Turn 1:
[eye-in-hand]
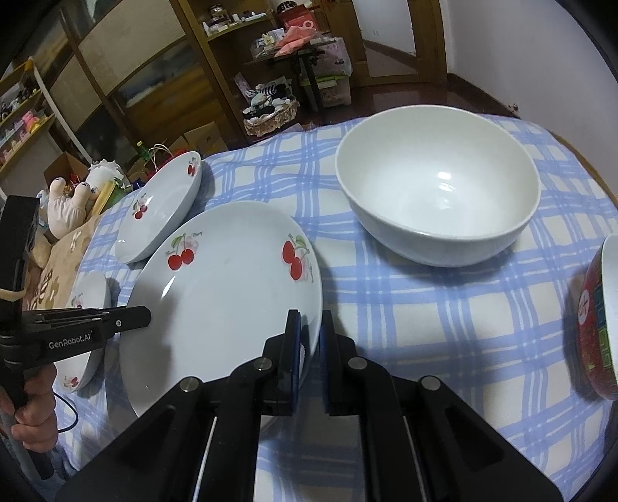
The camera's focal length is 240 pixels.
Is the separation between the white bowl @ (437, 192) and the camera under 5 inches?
No
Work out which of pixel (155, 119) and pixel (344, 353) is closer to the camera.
Pixel (344, 353)
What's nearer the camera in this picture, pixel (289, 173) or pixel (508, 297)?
Pixel (508, 297)
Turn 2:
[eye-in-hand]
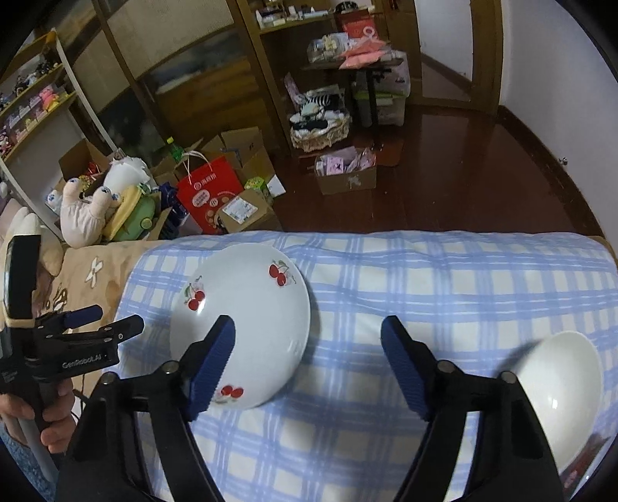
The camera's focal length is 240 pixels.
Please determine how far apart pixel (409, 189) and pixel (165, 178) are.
39.8 inches
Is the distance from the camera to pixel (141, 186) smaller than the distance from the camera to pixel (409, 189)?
Yes
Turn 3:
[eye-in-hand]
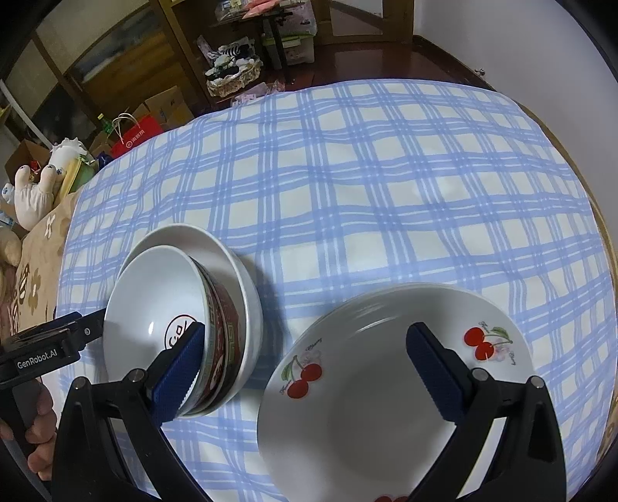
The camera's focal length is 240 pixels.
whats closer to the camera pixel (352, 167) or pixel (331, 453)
Pixel (331, 453)
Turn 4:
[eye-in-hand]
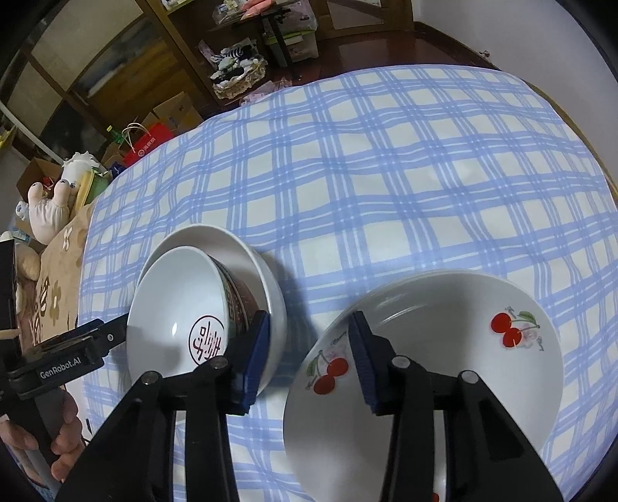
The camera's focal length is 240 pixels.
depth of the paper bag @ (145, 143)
27.7 inches
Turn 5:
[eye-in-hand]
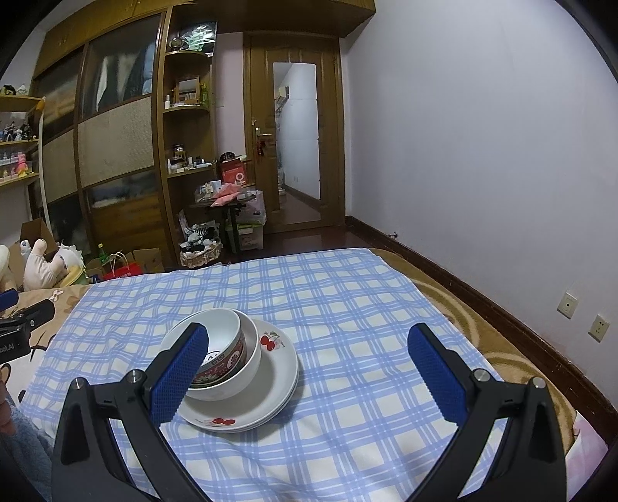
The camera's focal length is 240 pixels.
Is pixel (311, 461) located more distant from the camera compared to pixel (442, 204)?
No
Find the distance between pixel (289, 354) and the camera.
11.6 inches
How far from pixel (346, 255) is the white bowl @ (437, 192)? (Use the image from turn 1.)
3.7 inches
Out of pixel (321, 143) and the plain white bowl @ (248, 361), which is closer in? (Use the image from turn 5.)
The plain white bowl @ (248, 361)
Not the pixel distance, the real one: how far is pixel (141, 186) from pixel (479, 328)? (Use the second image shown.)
36.1 inches
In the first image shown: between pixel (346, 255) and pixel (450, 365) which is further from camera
Pixel (346, 255)
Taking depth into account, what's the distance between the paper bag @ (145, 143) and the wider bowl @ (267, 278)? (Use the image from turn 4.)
38.0 inches
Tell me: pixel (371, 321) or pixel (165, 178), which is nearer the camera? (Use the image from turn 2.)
Pixel (371, 321)
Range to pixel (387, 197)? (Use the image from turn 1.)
6.8 inches
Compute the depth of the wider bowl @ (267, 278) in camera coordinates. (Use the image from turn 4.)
5.2 inches
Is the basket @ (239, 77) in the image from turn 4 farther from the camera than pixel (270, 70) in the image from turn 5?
No
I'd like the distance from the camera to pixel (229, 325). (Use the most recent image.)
11.1 inches
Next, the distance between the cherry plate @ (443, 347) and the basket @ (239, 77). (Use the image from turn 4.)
46.6 inches
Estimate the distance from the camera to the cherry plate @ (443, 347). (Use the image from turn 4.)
5.0 inches
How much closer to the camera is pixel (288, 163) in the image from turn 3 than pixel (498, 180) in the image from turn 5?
22.6 inches
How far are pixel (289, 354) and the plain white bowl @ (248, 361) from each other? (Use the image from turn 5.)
3.1 inches
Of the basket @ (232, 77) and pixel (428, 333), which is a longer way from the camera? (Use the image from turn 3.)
The basket @ (232, 77)
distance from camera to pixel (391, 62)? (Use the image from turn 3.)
42.7 inches
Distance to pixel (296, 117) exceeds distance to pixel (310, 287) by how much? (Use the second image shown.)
28.2 inches
